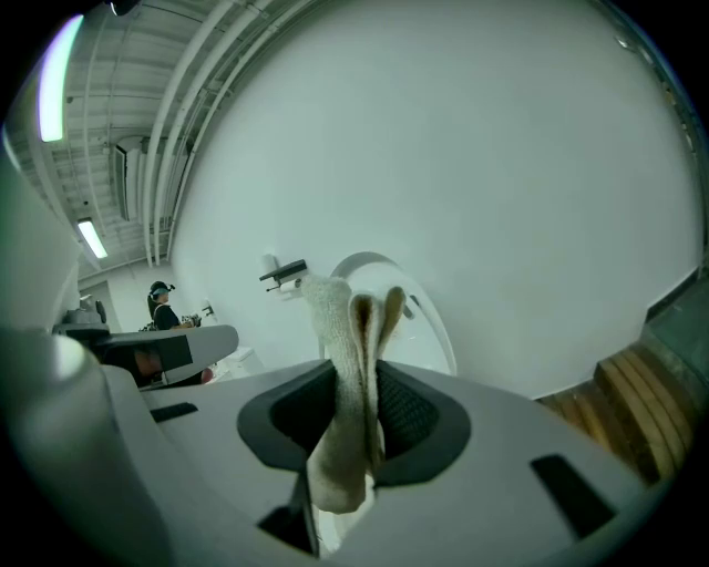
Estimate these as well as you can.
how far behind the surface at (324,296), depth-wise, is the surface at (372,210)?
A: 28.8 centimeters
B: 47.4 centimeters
B
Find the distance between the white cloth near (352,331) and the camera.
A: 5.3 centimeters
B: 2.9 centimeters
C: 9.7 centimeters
C
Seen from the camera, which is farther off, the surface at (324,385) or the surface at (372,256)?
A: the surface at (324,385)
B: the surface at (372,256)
B
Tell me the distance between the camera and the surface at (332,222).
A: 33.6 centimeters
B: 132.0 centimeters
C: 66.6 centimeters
C
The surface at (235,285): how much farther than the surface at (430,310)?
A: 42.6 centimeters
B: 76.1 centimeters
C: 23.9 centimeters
B
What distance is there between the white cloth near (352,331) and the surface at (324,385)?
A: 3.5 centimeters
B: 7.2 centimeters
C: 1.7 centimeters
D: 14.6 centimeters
A
